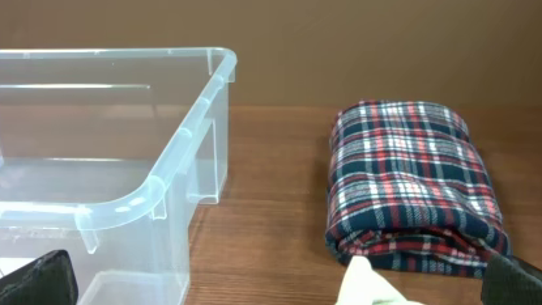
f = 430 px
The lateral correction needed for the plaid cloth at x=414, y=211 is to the right.
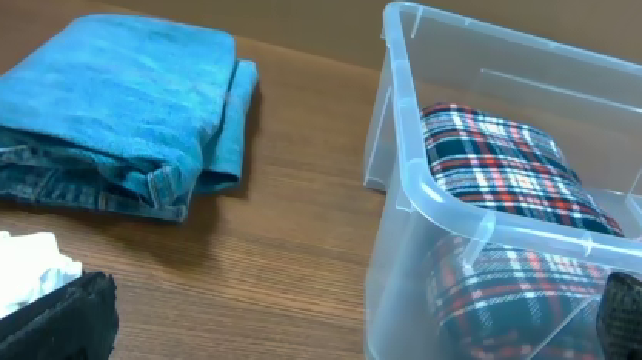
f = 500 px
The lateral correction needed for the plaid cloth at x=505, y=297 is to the right.
